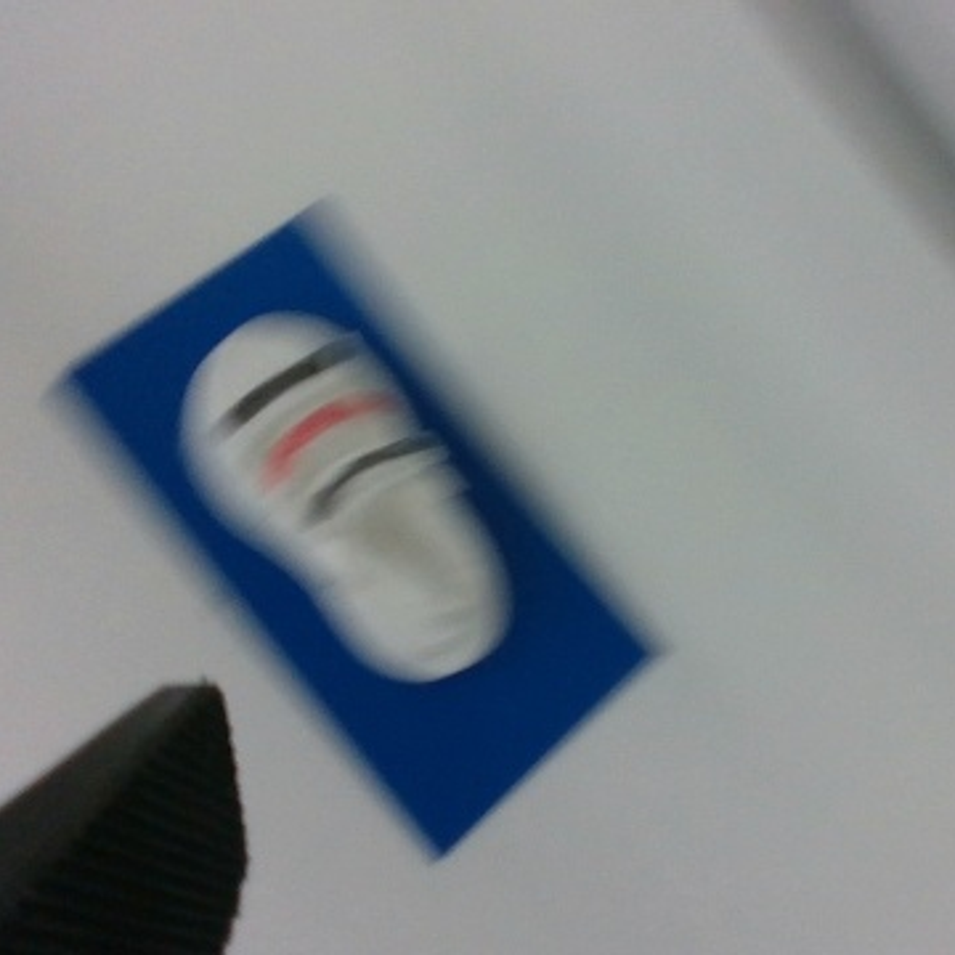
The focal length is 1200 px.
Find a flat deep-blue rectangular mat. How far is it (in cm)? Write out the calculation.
Position in the image: (539, 675)
Endpoints: (183, 294), (543, 754)
Span in pixels = √((543 − 183)² + (754 − 294)²) = 584 px
Physical span ≈ 18.6 cm
Distance from the camera = focal length × physical span / span in pixels = 1200 × 18.6 / 584 = 38.2 cm
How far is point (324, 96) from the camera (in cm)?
41.5
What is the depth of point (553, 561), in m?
0.40
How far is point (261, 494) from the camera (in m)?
0.35
